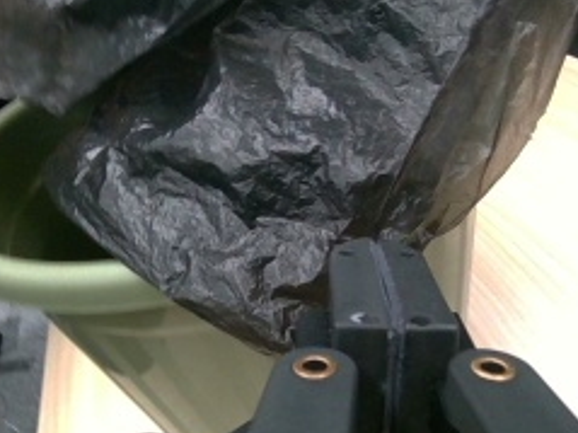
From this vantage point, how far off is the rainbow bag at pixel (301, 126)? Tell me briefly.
There isn't a rainbow bag in this view.
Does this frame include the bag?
Yes
